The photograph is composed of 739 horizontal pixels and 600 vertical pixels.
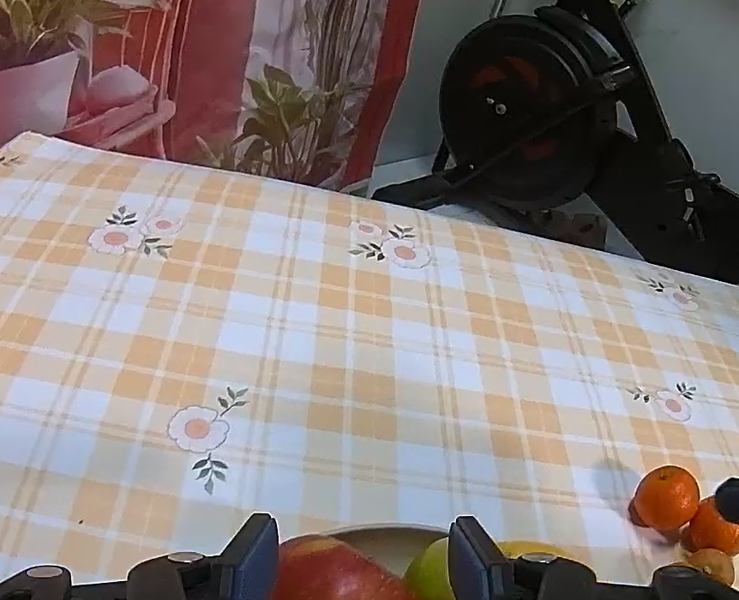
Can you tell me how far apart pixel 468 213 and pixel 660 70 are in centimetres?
62.3

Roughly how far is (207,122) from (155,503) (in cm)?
61.8

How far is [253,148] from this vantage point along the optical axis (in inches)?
34.85

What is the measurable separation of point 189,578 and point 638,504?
29.5 centimetres

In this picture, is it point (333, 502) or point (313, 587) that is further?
point (333, 502)

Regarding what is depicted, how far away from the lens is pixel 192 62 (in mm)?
708

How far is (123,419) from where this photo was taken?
0.305m

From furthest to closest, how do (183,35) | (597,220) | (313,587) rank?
(597,220), (183,35), (313,587)

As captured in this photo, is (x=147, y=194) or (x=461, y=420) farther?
(x=147, y=194)

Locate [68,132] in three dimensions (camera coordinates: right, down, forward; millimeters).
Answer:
(-306, -180, 593)

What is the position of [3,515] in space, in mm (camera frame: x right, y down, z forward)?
(-167, 93, 244)

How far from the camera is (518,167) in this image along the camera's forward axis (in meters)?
1.488

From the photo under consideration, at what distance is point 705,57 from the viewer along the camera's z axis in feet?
4.306

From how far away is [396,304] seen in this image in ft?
1.421

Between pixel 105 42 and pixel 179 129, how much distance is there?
0.184 m

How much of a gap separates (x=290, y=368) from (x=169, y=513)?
117 mm

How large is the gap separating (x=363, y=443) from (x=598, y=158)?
119.7 centimetres

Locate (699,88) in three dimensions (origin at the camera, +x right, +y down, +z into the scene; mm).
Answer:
(789, -531, 1346)

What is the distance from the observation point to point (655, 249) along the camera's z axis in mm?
1302

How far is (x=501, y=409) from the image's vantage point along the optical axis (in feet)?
1.230

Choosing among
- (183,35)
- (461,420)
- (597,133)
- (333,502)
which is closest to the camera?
(333,502)

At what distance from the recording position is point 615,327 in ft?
1.563
